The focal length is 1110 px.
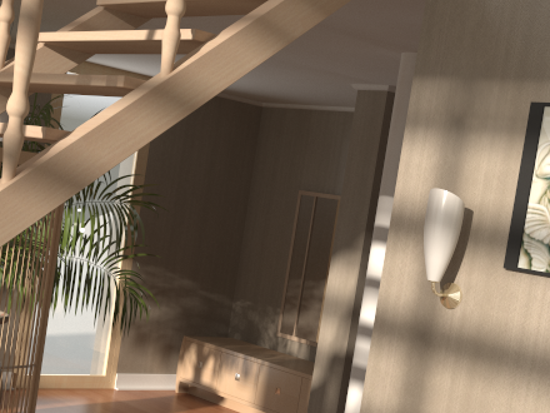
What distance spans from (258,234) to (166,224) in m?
0.82

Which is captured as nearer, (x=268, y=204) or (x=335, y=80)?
(x=335, y=80)

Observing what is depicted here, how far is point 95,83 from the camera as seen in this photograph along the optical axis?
3.05m

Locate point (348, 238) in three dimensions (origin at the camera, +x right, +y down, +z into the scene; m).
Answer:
(0.45, 0.20, 6.86)

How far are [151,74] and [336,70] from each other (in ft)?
7.35

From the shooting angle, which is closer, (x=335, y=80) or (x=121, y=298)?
(x=335, y=80)

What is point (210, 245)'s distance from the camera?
29.5 ft

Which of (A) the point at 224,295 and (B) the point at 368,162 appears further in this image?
(A) the point at 224,295

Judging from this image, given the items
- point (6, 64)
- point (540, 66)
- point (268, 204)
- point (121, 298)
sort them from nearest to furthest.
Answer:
point (540, 66)
point (6, 64)
point (121, 298)
point (268, 204)

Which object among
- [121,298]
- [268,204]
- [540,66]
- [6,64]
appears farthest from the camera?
[268,204]

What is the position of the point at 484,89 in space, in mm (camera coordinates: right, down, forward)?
(634, -352, 3390)

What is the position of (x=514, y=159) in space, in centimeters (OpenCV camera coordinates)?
(70, -14, 328)

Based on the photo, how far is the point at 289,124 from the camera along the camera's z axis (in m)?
8.95

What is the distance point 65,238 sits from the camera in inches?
246

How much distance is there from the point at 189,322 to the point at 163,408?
3.49 feet

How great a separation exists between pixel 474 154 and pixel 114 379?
221 inches

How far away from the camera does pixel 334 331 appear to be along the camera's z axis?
685 centimetres

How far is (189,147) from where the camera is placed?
8743mm

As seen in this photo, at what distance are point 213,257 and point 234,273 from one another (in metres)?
0.28

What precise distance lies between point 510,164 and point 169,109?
1034 millimetres

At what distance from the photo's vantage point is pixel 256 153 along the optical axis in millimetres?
9199

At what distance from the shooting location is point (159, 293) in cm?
869

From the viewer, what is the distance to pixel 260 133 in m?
9.19
